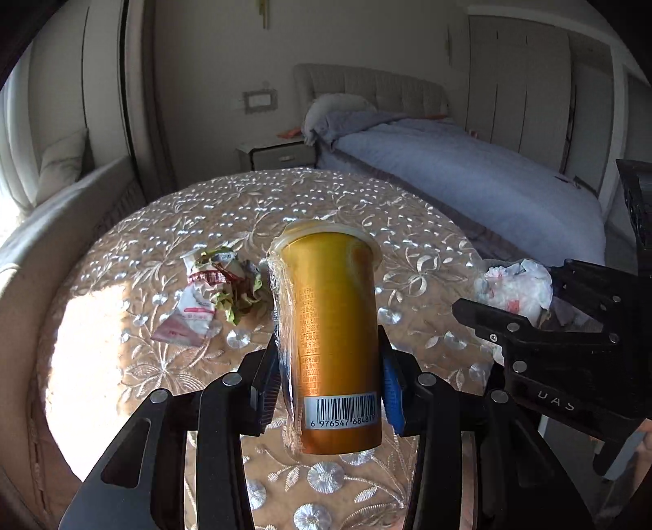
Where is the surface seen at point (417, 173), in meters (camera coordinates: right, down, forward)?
(0.407, -0.448, 1.017)

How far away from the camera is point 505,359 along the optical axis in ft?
0.30

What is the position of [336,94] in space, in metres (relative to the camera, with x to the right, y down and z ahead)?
(0.072, -1.360, 1.574)

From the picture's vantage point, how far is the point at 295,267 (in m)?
0.10

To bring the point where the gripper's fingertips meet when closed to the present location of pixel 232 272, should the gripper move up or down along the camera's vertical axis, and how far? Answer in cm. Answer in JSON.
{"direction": "up", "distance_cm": 3.4}

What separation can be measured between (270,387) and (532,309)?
140mm

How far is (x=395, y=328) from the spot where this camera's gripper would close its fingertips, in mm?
124

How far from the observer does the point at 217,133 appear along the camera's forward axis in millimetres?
1530

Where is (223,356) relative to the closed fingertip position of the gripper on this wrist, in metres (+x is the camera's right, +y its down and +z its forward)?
(-0.096, 0.043, 0.081)

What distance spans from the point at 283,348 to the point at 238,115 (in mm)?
1987

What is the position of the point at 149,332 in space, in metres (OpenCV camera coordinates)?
(-0.199, 0.067, 0.225)

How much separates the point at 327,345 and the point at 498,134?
12.187 feet

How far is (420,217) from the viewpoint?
16.28 inches

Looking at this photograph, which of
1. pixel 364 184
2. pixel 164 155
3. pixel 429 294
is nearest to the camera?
pixel 429 294

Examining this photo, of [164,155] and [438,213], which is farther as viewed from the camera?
[164,155]

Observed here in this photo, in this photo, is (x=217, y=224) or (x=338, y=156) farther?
(x=338, y=156)

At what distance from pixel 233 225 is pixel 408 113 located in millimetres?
2452

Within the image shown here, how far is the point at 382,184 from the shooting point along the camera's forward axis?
1.793ft

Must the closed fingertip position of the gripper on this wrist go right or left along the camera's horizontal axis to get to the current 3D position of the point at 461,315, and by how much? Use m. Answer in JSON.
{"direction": "right", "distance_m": 0.083}

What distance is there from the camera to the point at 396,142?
3.859 ft

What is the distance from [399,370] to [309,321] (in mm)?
37

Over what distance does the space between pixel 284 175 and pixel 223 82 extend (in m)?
1.47

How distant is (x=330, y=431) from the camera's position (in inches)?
2.92

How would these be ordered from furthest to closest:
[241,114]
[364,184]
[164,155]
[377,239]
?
1. [241,114]
2. [164,155]
3. [364,184]
4. [377,239]

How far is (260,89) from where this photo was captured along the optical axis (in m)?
1.49

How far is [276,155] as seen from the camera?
1.50 metres

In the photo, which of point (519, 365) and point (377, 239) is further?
point (377, 239)
